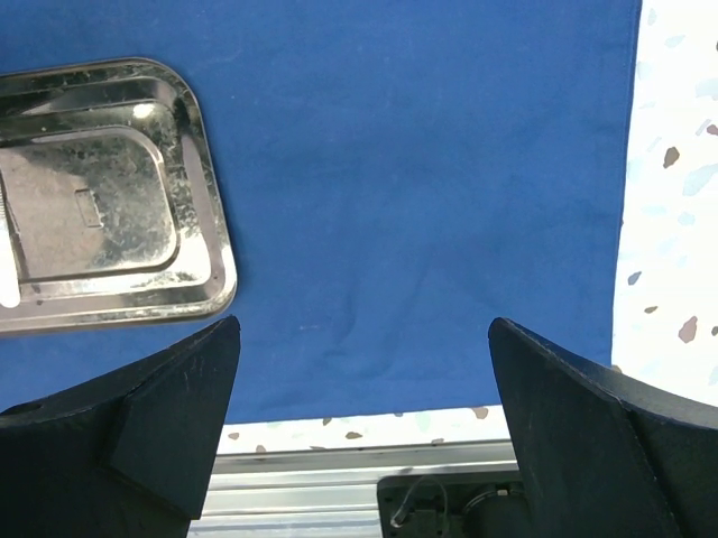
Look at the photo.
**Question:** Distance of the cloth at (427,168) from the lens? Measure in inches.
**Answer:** 10.5

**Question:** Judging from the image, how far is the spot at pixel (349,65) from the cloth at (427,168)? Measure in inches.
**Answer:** 2.9

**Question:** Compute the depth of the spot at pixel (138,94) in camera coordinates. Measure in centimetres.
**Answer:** 25.8

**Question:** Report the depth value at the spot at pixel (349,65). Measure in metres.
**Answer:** 0.246

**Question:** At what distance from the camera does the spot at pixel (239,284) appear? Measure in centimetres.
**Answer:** 30.2

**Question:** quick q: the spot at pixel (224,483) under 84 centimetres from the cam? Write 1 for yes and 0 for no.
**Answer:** 1

